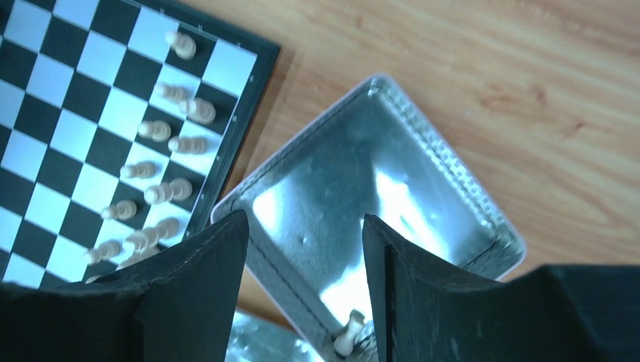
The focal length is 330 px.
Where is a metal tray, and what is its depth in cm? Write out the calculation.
Location: (370, 162)
Endpoints: (275, 302), (459, 158)
Apparent size = √((459 - 275)² + (302 - 158)²) = 234 px
Real size ≈ 19.5 cm
Distance from the camera = focal length · real size / apparent size = 330 · 19.5 / 234 = 27.5 cm
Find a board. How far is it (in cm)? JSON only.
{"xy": [87, 56], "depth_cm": 27.4}
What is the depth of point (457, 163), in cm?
25.9
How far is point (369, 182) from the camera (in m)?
0.28
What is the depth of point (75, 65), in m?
0.28
